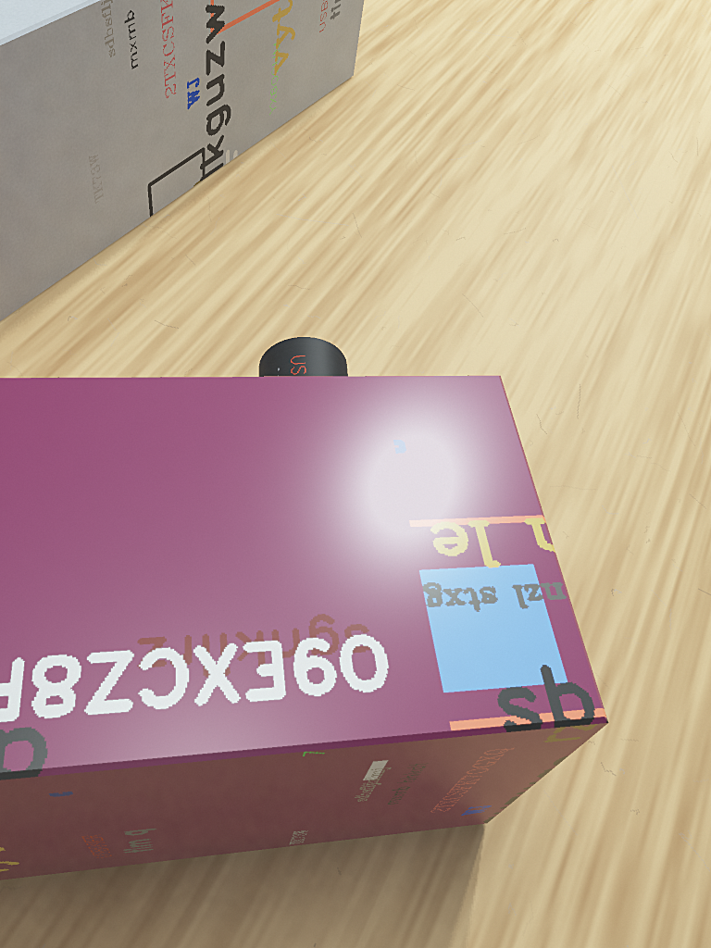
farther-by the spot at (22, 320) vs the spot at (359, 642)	5 in.
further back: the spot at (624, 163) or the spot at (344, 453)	The spot at (624, 163).
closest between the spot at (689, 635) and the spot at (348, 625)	The spot at (348, 625).
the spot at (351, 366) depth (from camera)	10 in.
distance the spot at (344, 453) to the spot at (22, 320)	6 in.
